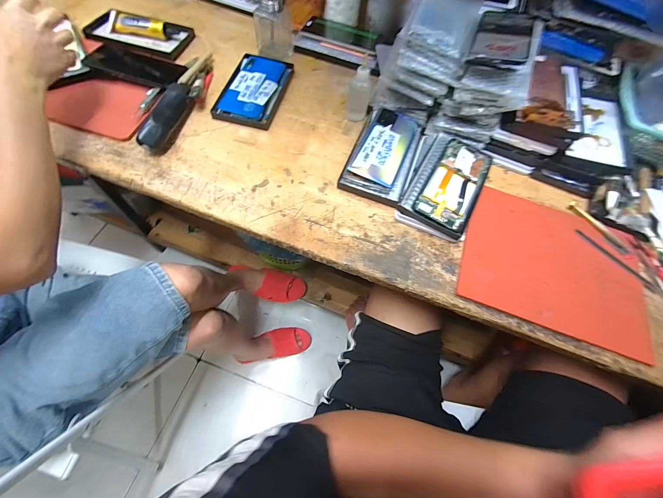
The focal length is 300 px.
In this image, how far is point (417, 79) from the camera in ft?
1.455

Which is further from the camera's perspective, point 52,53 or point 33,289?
point 33,289

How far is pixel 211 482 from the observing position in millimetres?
213

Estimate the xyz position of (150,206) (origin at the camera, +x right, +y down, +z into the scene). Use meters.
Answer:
(-0.594, -0.138, 0.973)

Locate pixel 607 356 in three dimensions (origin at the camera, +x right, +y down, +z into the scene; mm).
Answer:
(346, 135, 372)

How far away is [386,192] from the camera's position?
0.446 meters

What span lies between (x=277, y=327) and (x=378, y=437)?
77.7 cm

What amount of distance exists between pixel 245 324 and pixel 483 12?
101.7cm

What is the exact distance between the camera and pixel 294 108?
1.721 feet

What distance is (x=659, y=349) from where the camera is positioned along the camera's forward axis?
0.384 meters

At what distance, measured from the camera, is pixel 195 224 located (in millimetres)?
1026

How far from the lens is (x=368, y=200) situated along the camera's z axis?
1.488 ft

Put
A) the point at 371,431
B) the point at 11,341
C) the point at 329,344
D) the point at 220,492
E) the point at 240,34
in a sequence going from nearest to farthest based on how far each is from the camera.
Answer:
1. the point at 220,492
2. the point at 371,431
3. the point at 11,341
4. the point at 240,34
5. the point at 329,344

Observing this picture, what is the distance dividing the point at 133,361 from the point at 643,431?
601 mm

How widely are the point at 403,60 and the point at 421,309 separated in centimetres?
38.5

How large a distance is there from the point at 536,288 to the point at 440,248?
13.9 centimetres

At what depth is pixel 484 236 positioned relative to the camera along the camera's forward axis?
0.438 metres

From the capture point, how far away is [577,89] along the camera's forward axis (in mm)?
470

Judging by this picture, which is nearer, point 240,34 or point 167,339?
point 167,339

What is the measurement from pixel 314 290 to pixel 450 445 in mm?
700

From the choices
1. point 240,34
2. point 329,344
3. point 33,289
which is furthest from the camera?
point 329,344

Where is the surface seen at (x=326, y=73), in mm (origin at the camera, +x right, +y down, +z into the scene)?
(-10, -338, 571)
